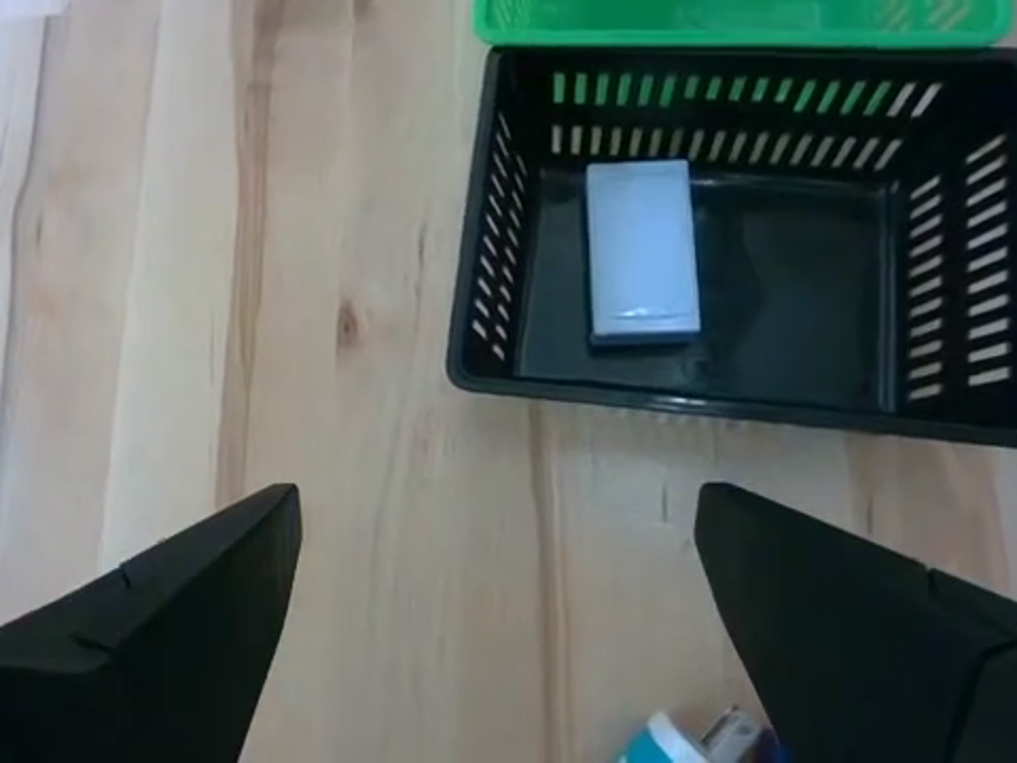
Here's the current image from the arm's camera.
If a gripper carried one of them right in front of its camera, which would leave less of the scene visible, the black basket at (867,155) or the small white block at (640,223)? the black basket
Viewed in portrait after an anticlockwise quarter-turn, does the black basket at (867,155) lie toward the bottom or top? top
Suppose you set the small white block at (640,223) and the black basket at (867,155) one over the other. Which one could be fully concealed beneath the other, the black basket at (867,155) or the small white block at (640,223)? the small white block
